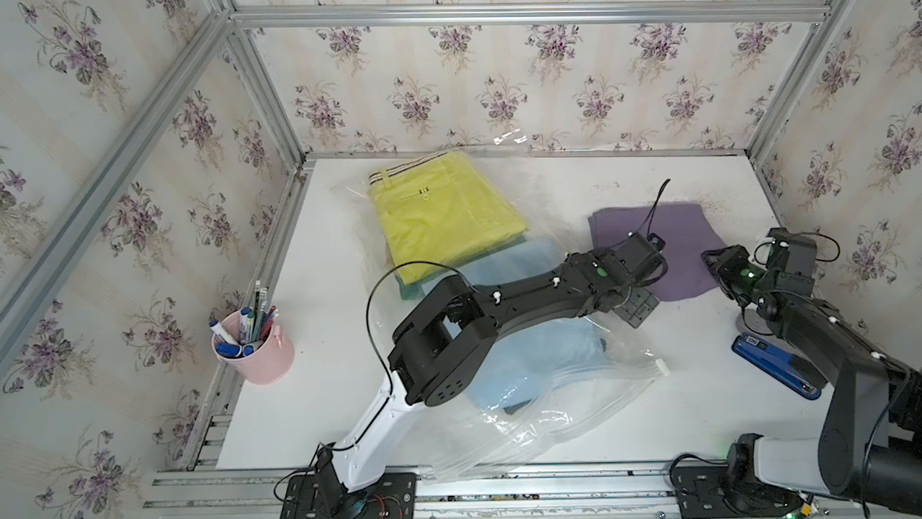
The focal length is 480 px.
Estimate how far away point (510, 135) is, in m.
1.203
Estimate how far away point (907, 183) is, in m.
0.839
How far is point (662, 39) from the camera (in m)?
1.055
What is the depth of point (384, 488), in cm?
75.7
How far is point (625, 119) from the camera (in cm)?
119.8
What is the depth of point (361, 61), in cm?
107.2
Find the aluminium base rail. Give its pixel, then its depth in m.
(593, 518), 0.740 m
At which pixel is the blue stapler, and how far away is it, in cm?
(777, 365), 87.1 cm
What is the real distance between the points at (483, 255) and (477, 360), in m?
0.451
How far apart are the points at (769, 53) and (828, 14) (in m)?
0.128
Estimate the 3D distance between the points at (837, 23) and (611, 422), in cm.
89.3
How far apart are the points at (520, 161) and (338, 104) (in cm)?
45.9
